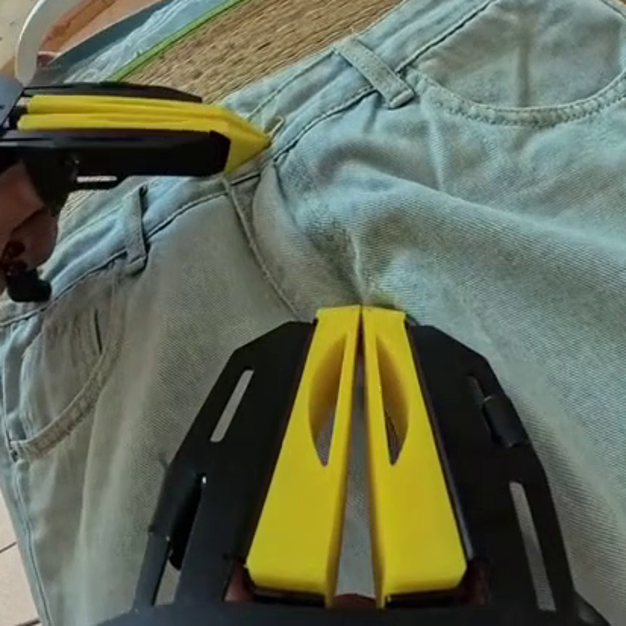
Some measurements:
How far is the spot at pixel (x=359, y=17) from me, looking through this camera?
270 mm
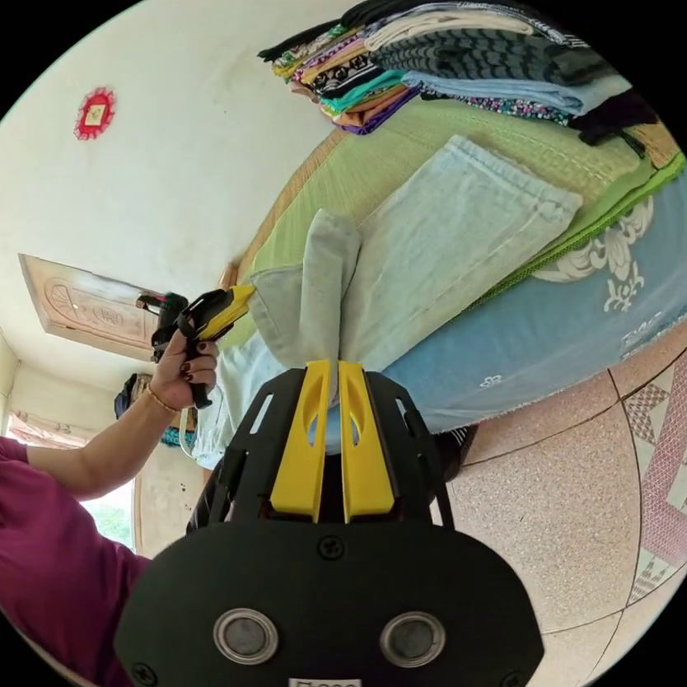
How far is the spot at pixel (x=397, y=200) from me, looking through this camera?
279 mm
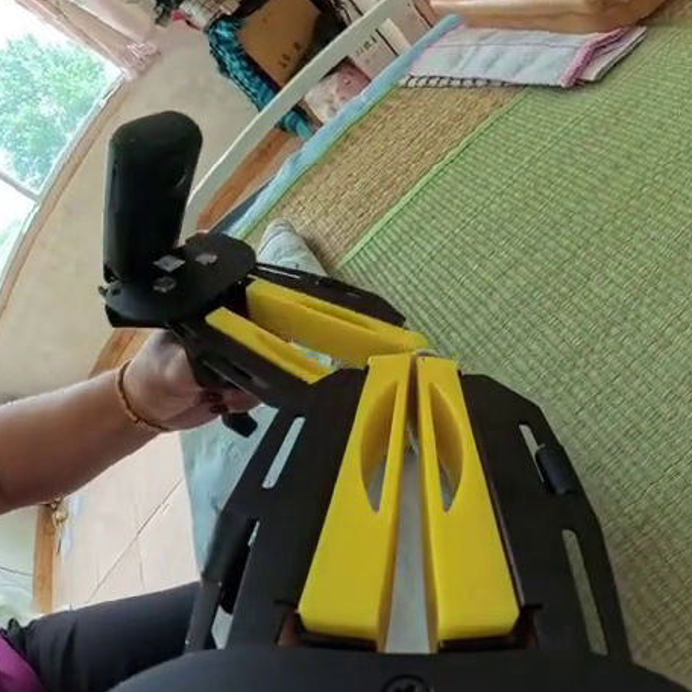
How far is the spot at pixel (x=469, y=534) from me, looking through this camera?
67 mm
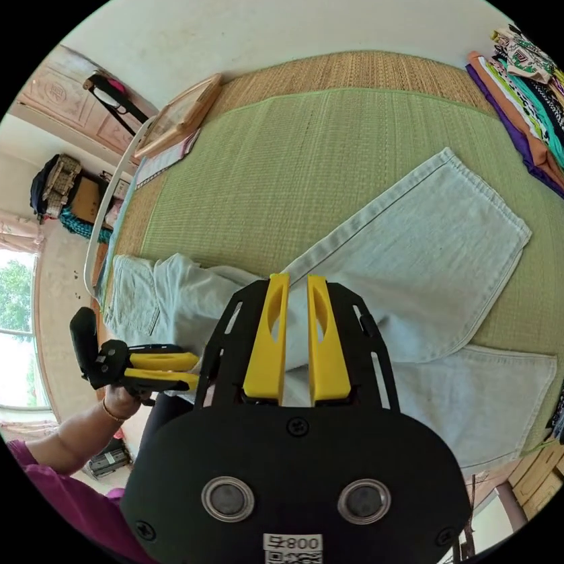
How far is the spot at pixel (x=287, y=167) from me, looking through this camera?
297 mm
